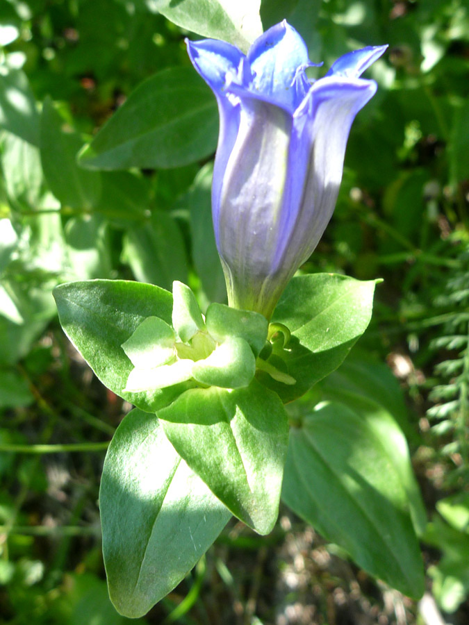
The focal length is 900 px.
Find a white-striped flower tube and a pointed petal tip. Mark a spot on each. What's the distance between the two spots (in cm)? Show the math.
White-striped flower tube: at (276, 155), depth: about 12.0 cm
Pointed petal tip: at (356, 61), depth: about 11.9 cm
Gap in the image plane: about 1.6 cm
Depth gap = 12.0 - 11.9 = 0.1 cm
Straight-line distance = sqrt(gap in the image plane^2 + depth gap^2) = sqrt(1.6^2 + 0.1^2) = 1.6 cm
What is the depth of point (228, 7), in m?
0.139
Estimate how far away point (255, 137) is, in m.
0.120
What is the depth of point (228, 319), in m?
0.131
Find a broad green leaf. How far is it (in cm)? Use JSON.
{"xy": [151, 515], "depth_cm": 13.5}
